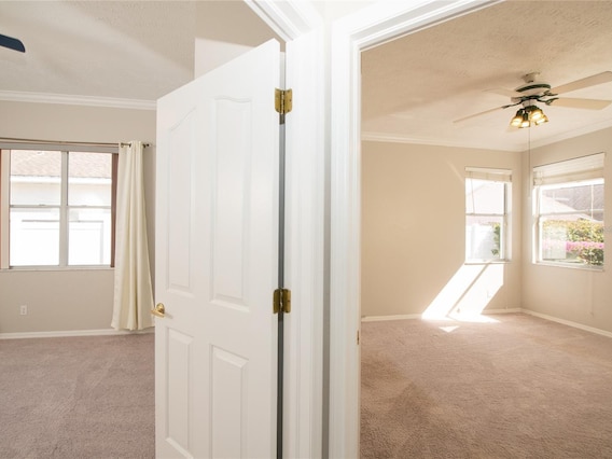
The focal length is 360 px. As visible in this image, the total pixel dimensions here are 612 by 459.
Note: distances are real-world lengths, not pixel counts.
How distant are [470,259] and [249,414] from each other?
5109mm

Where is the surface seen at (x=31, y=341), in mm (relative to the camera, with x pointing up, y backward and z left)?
(-1217, -3813, 2994)

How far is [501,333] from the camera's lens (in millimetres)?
4610

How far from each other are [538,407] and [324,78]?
283 cm

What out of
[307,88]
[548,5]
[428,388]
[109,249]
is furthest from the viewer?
[109,249]

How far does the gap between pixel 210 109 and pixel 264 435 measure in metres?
1.33

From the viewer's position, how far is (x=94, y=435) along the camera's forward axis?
215 centimetres

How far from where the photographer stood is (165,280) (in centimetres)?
177

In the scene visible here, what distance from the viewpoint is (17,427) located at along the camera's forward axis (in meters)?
2.21

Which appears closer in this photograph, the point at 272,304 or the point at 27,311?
the point at 272,304

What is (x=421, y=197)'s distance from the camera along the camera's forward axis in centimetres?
537

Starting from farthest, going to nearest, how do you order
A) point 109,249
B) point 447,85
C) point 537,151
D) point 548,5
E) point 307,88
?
point 537,151
point 109,249
point 447,85
point 548,5
point 307,88

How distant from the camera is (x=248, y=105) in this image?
4.63ft

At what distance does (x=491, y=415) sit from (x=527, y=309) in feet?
12.7

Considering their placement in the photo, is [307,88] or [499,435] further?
[499,435]

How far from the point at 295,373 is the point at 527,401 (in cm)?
239

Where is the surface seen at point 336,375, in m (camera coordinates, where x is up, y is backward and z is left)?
(-0.55, -1.36, -0.11)

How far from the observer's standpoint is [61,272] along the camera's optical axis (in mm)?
4001

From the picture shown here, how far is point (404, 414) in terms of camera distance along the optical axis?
8.38 feet

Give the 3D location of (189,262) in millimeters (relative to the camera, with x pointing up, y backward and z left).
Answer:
(-150, -1629, 537)

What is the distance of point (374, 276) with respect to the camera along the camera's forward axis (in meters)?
5.18

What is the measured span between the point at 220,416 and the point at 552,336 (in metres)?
4.54

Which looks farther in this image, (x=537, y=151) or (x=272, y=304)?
(x=537, y=151)
